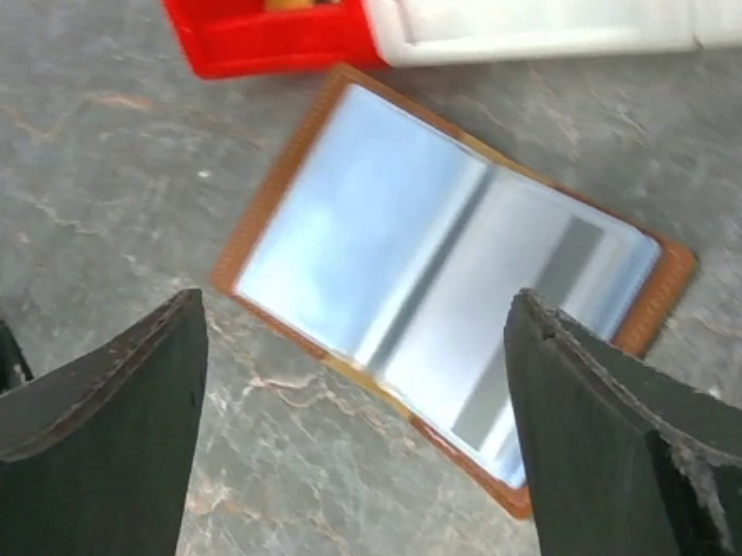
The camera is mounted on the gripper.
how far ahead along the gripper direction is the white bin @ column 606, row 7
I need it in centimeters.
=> 12.1
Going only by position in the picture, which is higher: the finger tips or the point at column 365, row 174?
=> the point at column 365, row 174
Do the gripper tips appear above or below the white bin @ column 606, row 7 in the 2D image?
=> below
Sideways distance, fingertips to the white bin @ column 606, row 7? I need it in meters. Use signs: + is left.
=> -0.081
